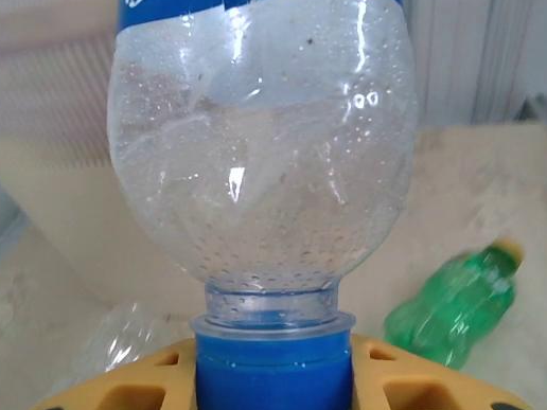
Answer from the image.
For the log: distance between the spot at pixel 169,328 and the spot at pixel 426,141? Report lengths in centimetres. Format: JSON
=> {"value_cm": 41.6}
For the log: distance between the spot at pixel 204,210 and the spot at pixel 144,47? Report lengths in centimetres. Format: JSON
=> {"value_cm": 3.1}
For the log: distance between the spot at pixel 471,43 and the spot at pixel 500,308? Report lengths in centimetres. Format: JSON
=> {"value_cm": 41.8}
What distance separates the spot at pixel 144,47 from the camera? Report lengths in centimetres. Format: JSON
=> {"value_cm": 7.1}
depth check: the spot at pixel 195,29 vs the spot at pixel 169,328, which is farther
Format: JSON
=> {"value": "spot at pixel 169,328"}
Depth reading at the spot at pixel 426,141? Report lengths in centimetres. Format: JSON
=> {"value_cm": 57.5}
Okay, the spot at pixel 500,308 versus the spot at pixel 204,210: which one's closer to the camera? Format: JSON
=> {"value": "spot at pixel 204,210"}
